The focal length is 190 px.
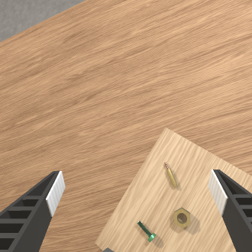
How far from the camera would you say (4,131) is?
492 mm

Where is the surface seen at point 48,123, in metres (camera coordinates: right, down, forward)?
(-0.180, -0.005, 0.456)

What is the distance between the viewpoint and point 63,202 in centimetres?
39.9

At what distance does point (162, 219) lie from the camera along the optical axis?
334 mm

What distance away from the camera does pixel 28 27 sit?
1.992 m

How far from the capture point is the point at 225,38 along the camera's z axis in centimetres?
36.9

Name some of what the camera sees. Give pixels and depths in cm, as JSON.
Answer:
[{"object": "plug", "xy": [171, 176], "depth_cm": 33.6}, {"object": "bolt", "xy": [147, 231], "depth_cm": 32.8}, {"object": "nut", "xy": [178, 221], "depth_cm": 31.6}]

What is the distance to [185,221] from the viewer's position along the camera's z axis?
318mm

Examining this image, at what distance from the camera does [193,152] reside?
0.341 metres

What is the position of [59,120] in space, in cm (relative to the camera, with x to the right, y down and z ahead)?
(-15.1, -1.4, 44.8)

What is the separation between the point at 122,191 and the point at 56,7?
7.134 ft

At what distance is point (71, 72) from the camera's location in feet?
1.540
